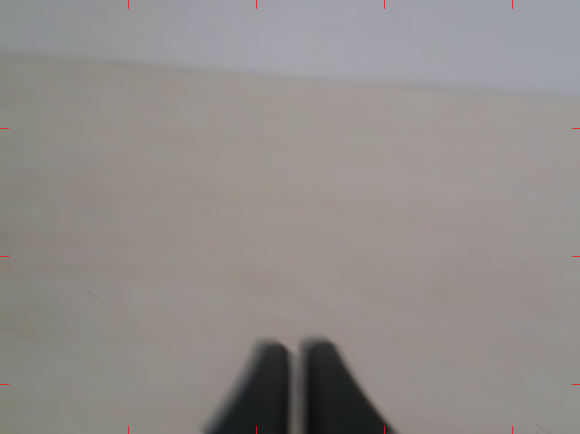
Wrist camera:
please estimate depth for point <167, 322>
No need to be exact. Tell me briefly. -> The camera is separated from point <167, 322> by 14 inches.
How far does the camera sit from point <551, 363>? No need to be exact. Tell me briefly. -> The distance between the lens and point <551, 363> is 14 inches.
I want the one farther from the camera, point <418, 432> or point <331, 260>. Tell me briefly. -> Comparing point <418, 432> with point <331, 260>, the object at greater depth is point <331, 260>.
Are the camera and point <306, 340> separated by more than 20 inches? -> no
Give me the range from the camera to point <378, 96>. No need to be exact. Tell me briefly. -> The camera is separated from point <378, 96> by 26 inches.
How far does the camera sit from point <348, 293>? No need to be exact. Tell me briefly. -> The depth of point <348, 293> is 15 inches.
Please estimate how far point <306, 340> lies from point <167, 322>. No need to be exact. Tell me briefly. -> The distance of point <306, 340> from point <167, 322> is about 3 inches.
